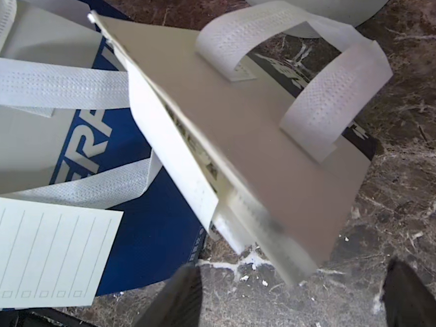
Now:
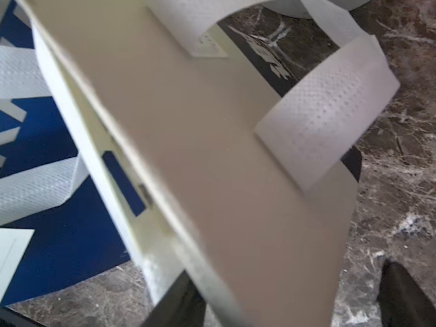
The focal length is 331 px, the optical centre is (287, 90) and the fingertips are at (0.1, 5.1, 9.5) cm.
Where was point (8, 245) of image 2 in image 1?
[106, 224]
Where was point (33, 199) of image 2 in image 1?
[121, 191]
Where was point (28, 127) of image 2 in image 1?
[112, 140]
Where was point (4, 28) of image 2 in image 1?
[98, 59]
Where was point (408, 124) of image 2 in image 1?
[427, 112]
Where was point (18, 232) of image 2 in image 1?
[112, 213]
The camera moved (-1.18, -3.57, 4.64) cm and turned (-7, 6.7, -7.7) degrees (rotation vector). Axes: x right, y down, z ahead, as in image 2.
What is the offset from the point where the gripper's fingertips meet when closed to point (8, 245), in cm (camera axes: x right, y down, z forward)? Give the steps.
Match in image 1: (106, 224)
Lens distortion: small
Corrected for the turn = (106, 224) rotated by (7, -6.7, 7.7) degrees = (46, 159)
Shift in y = 159 − 245 = -86 px
Pixels from centre = 159 − 90 = 69 px
Depth = (focal length × move down − pixels from centre × move ahead) ÷ shift = (331 × (-3.57) − 69 × 4.64) ÷ (-86) = (-1181.67 − 320.16) ÷ (-86) = -1501.83 ÷ (-86) = 17.5 cm
Right of the camera ≈ -14.8 cm
Down from the camera ≈ 7.6 cm
Offset = (right, down, depth) − fingertips = (-14.8, 7.6, 17.5) − (0.1, 5.1, 9.5) = (-14.9, 2.5, 8.0) cm
Would the fingertips close on that exact spot? no
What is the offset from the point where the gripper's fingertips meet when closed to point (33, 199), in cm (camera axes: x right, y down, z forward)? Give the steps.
Match in image 1: (121, 191)
Lens distortion: small
Corrected for the turn = (121, 191) rotated by (7, -6.7, 7.7) degrees = (64, 127)
Shift in y = 127 − 199 = -72 px
Pixels from centre = 127 − 90 = 37 px
Depth = (focal length × move down − pixels from centre × move ahead) ÷ shift = (331 × (-3.57) − 37 × 4.64) ÷ (-72) = (-1181.67 − 171.68) ÷ (-72) = -1353.35 ÷ (-72) = 18.8 cm
Right of the camera ≈ -14.4 cm
Down from the camera ≈ 5.8 cm
Offset = (right, down, depth) − fingertips = (-14.4, 5.8, 18.8) − (0.1, 5.1, 9.5) = (-14.5, 0.7, 9.3) cm
Would the fingertips close on that exact spot? no
